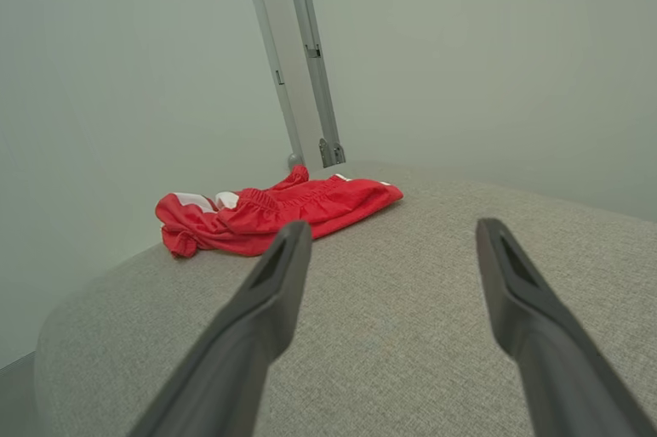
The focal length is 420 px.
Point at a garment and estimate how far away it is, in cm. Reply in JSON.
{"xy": [268, 215], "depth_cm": 42.5}
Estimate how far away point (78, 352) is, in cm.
35.2
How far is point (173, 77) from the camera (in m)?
0.80
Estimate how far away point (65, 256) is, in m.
0.72
